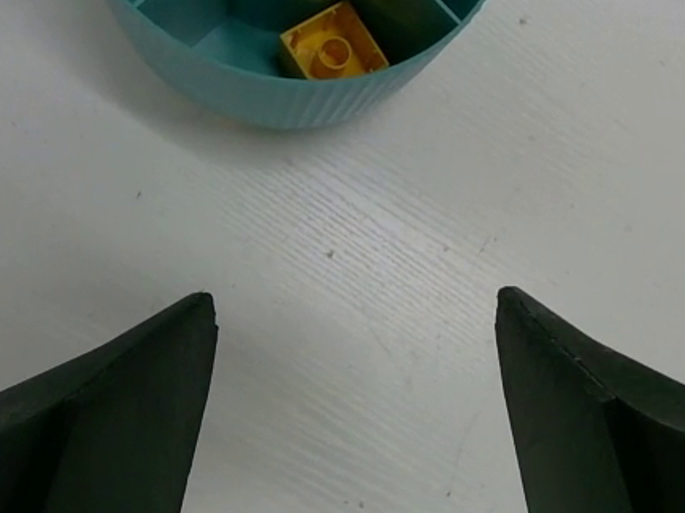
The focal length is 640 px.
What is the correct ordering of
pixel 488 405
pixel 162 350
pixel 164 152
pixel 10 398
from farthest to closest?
pixel 488 405, pixel 164 152, pixel 162 350, pixel 10 398

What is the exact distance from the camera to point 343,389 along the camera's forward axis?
0.950 feet

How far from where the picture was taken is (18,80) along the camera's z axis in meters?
0.270

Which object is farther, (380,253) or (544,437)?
(380,253)

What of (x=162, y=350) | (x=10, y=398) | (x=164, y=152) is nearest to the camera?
(x=10, y=398)

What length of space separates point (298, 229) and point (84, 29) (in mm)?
127

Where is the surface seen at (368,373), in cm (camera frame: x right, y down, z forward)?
(1.2, 5.3, 29.2)

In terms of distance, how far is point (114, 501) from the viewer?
0.315ft

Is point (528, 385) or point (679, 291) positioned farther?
point (679, 291)

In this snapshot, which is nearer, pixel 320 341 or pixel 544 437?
pixel 544 437

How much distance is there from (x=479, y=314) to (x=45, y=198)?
19.9cm

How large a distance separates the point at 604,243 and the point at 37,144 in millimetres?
268

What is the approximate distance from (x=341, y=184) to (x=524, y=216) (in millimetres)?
92

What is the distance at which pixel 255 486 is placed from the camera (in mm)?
282

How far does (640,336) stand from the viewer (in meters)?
0.316

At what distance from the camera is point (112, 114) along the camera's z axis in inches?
10.86

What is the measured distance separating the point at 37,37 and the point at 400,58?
0.515 ft

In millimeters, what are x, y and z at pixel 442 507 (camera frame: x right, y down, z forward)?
(46, 116, 295)

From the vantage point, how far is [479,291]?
0.990 ft

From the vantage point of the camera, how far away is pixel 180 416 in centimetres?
12.5

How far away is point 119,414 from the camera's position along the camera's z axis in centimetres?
9.7

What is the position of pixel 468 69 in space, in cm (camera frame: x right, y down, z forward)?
(6.2, -9.2, 30.4)

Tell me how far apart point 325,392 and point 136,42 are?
0.540 ft
